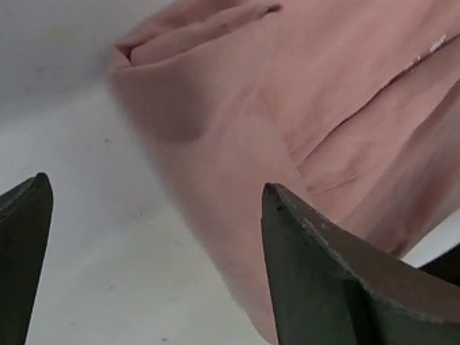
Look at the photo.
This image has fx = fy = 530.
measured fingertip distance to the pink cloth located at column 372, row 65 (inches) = 6
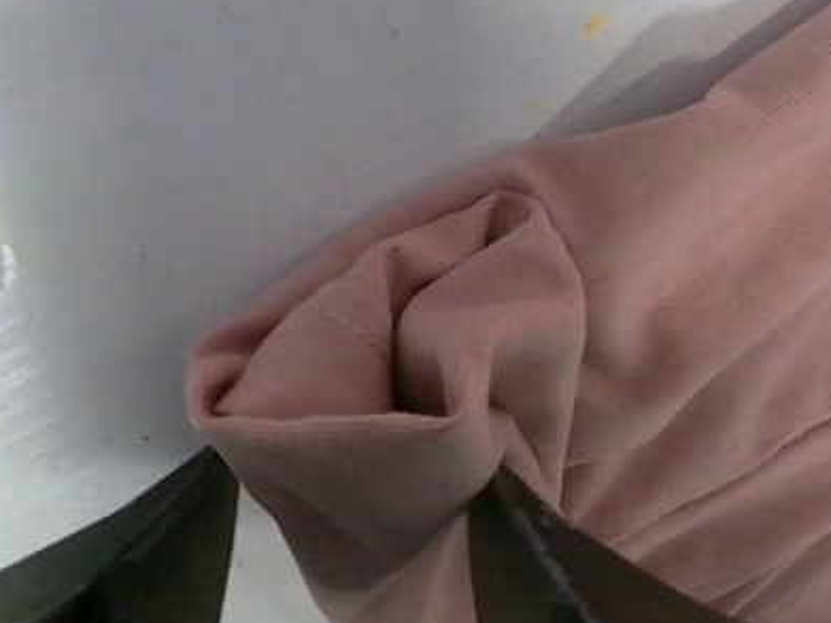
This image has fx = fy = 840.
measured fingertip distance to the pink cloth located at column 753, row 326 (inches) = 3
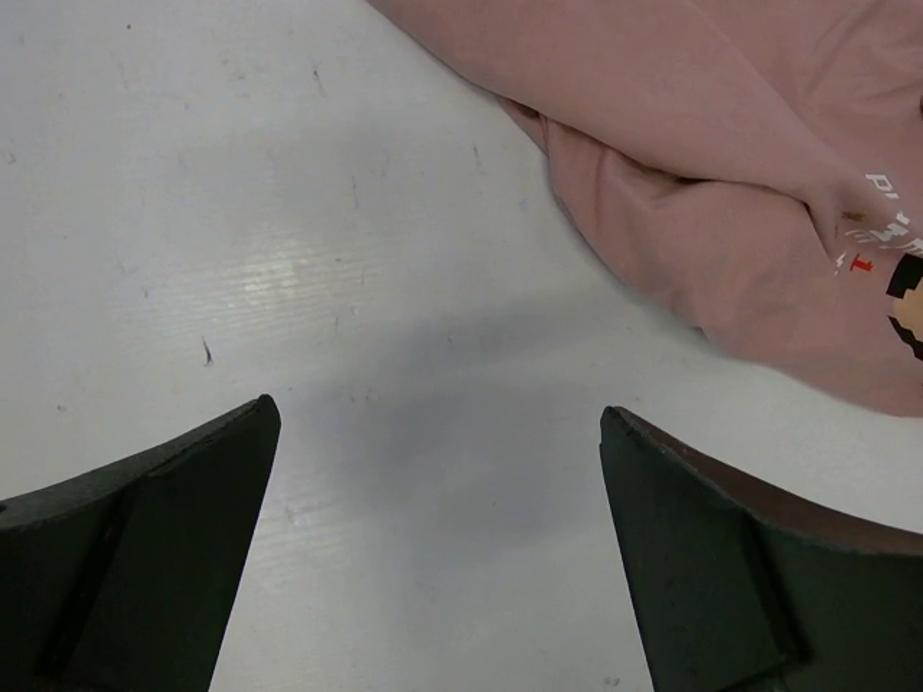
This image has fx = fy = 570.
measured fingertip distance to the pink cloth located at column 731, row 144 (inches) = 8
